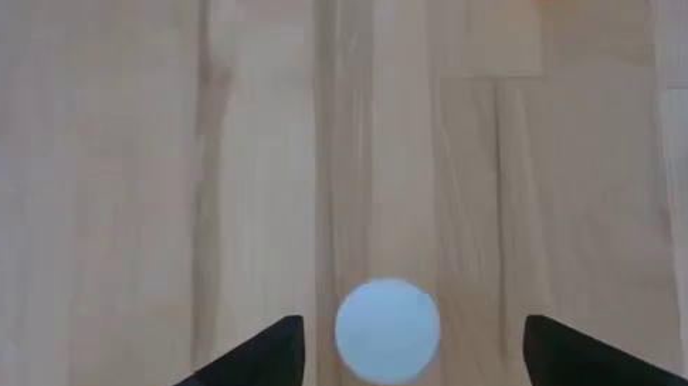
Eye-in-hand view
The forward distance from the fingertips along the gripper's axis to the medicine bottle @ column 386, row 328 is 0.5 cm.
